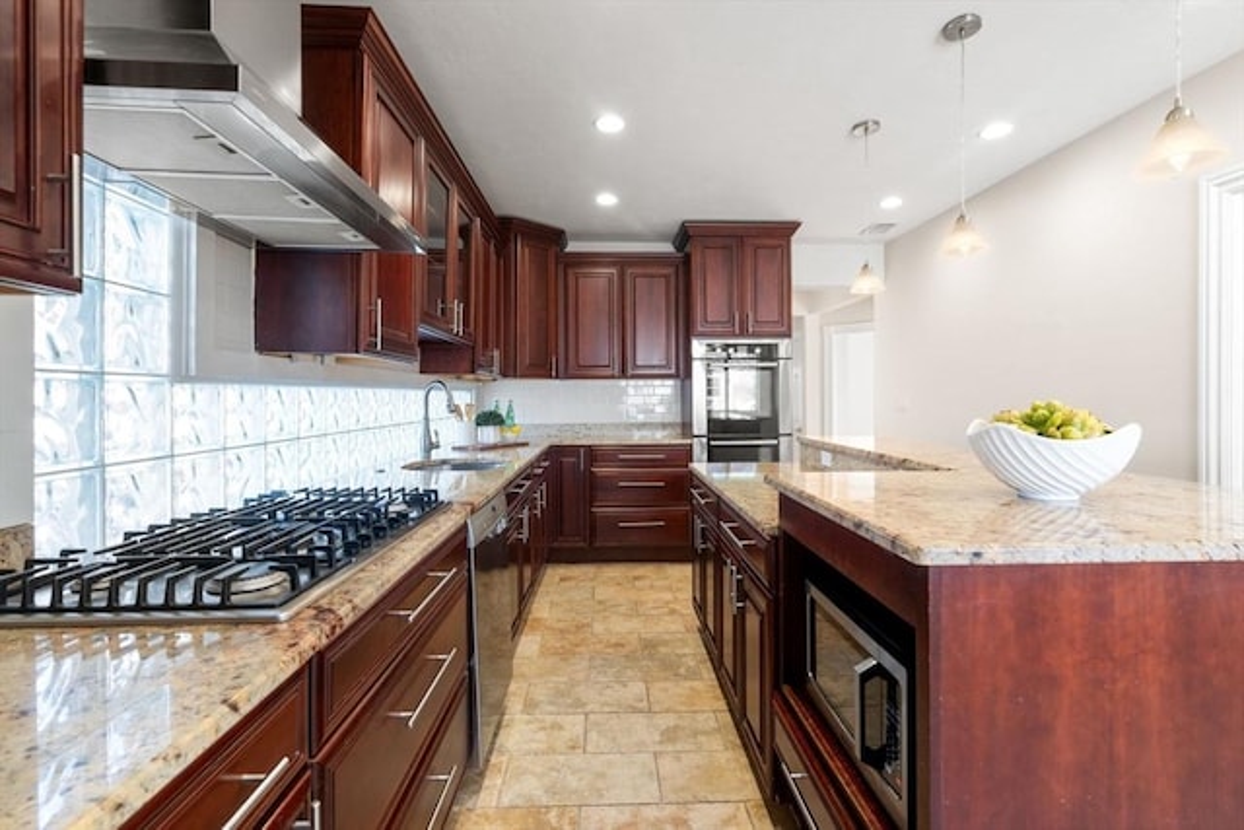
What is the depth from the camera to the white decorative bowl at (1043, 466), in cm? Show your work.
Edge pixels: (966, 437), (1140, 441)
Actual size parallel to the image plane: about 33.9 cm
Size in pixels = sqrt((1140 - 966)^2 + (441 - 437)^2) = 174 px
Focal length: about 590 px
Depth = focal length * actual size / size in pixels = 590 * 33.9 / 174 = 114.9 cm
